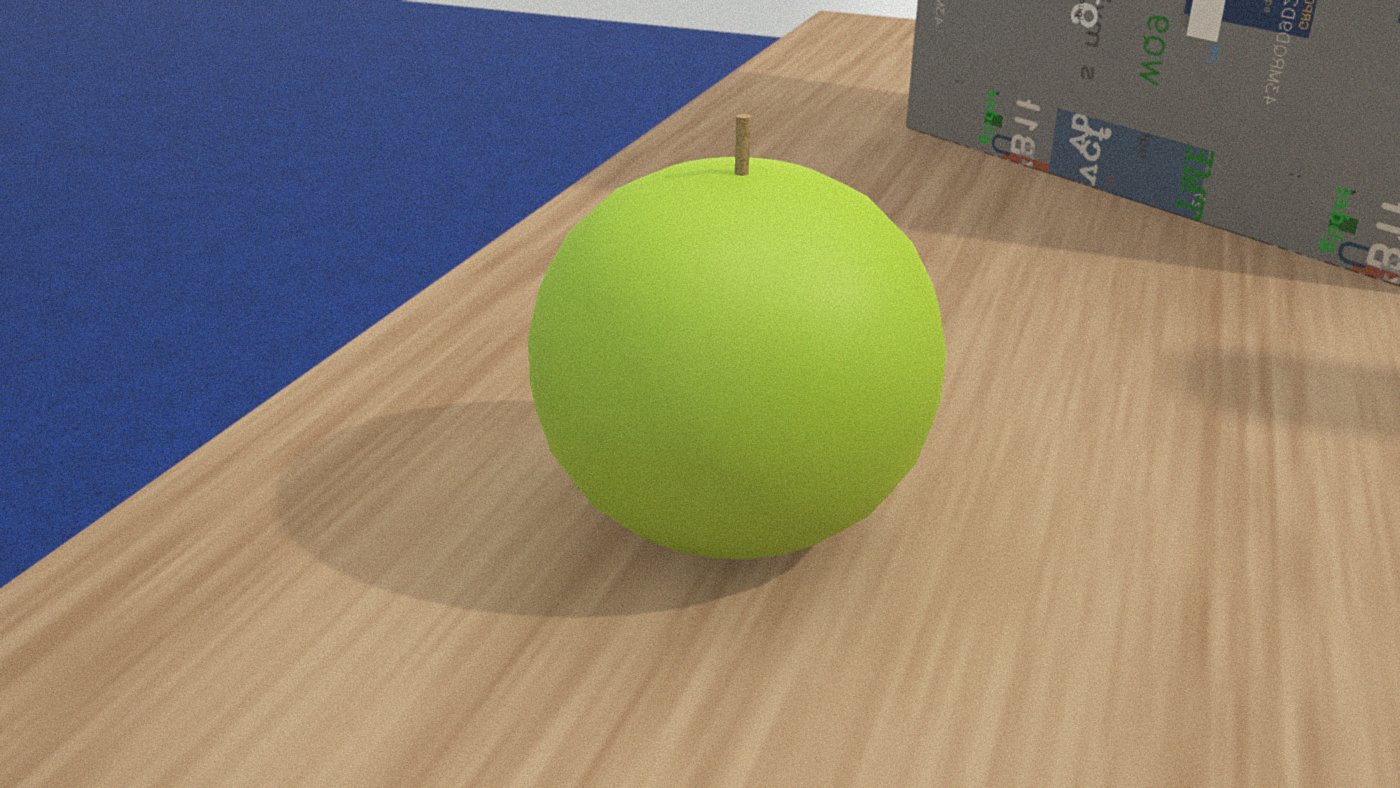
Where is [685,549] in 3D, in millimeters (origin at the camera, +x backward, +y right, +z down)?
(-234, -3, 28)

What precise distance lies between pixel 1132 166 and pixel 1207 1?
0.188ft

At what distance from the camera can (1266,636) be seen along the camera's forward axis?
0.231 m

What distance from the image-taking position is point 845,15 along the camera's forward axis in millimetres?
684

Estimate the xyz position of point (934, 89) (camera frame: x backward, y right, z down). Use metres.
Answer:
(-0.486, 0.087, -0.113)

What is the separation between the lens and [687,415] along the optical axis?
21.0 centimetres

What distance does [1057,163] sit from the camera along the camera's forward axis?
1.483 feet

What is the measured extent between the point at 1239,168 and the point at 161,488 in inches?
12.46

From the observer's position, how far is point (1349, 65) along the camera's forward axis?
1.197 feet

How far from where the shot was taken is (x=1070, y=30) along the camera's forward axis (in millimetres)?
433

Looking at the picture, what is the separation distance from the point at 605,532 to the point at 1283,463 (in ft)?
0.484

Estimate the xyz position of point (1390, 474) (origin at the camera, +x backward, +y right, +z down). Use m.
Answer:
(-0.280, 0.147, 0.017)

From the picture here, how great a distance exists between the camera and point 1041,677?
220 millimetres

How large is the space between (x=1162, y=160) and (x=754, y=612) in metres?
0.257

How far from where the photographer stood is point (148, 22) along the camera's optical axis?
480.2cm

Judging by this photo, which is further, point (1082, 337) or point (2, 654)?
point (1082, 337)

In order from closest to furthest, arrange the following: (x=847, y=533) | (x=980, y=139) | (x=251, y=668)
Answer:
(x=251, y=668), (x=847, y=533), (x=980, y=139)

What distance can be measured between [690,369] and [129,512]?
12.6cm

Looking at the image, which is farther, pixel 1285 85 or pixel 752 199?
pixel 1285 85

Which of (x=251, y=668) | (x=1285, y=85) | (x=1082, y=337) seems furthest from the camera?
(x=1285, y=85)

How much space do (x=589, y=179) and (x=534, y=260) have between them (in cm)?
7.4

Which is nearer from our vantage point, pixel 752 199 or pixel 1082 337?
pixel 752 199

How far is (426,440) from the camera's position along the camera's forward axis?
11.28 inches
